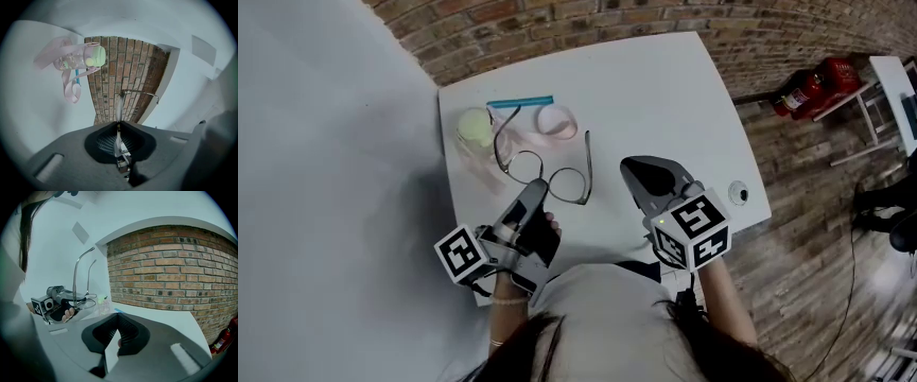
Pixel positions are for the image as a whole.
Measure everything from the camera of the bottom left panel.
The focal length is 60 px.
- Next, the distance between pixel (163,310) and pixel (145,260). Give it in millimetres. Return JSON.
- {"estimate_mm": 445}
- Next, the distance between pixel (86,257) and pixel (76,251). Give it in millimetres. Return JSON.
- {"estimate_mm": 130}
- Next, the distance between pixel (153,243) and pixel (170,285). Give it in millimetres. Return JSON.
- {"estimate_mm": 367}
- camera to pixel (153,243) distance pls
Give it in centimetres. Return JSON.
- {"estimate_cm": 35.6}
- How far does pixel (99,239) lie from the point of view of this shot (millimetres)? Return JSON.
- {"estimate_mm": 431}
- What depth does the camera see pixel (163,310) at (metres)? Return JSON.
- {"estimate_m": 0.372}
